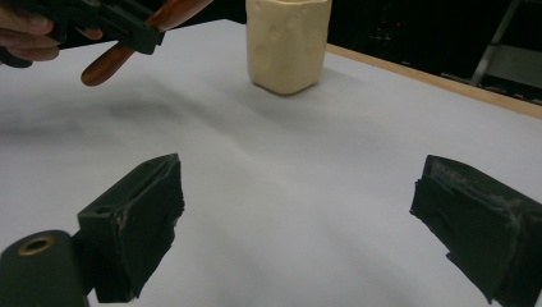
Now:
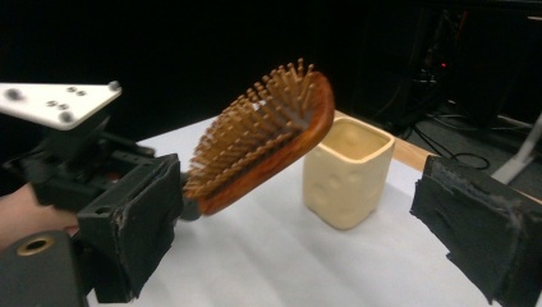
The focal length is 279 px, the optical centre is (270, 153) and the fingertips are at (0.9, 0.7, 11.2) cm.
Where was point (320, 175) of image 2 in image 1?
[261, 34]
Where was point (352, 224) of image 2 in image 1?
[295, 89]
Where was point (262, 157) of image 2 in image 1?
out of view
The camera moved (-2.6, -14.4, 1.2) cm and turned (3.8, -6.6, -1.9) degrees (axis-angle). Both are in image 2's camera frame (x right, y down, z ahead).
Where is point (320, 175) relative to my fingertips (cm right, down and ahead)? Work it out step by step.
Match in image 1: (261, 34)
Lens distortion: small
With the camera's turn undone = (261, 34) rotated by (-3.8, 6.6, 1.9) degrees = (297, 55)
Parallax in y = 55 - 175 = -120 px
Pixels from centre = 55 - 153 = -98 px
Depth = (focal length * move down - pixels from centre * move ahead) / parallax = (279 * (-14.4) - (-98) * 1.2) / (-120) = (-4017.6 - (-117.6)) / (-120) = -3900 / (-120) = 32.5 cm
Right of the camera = (x - centre x) * depth / focal length = (320 - 270) * 32.5 / 279 = 5.8 cm
Down from the camera = (y - centre y) * depth / focal length = (175 - 153) * 32.5 / 279 = 2.6 cm
Offset = (right, down, depth) - fingertips = (5.8, 2.6, 32.5) - (0.9, 0.7, 11.2) = (4.9, 1.9, 21.3) cm
Would the fingertips close on that exact spot? no
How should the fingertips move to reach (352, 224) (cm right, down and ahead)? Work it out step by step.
Match in image 1: (295, 89)
Lens distortion: small
With the camera's turn undone = (295, 89) rotated by (-3.8, 6.6, 1.9) degrees = (329, 109)
Parallax in y = 109 - 224 = -115 px
Pixels from centre = 109 - 153 = -44 px
Depth = (focal length * move down - pixels from centre * move ahead) / parallax = (279 * (-14.4) - (-44) * 1.2) / (-115) = (-4017.6 - (-52.8)) / (-115) = -3964.8 / (-115) = 34.5 cm
Right of the camera = (x - centre x) * depth / focal length = (352 - 270) * 34.5 / 279 = 10.1 cm
Down from the camera = (y - centre y) * depth / focal length = (224 - 153) * 34.5 / 279 = 8.8 cm
Offset = (right, down, depth) - fingertips = (10.1, 8.8, 34.5) - (0.9, 0.7, 11.2) = (9.2, 8.1, 23.3) cm
Would the fingertips close on that exact spot? no
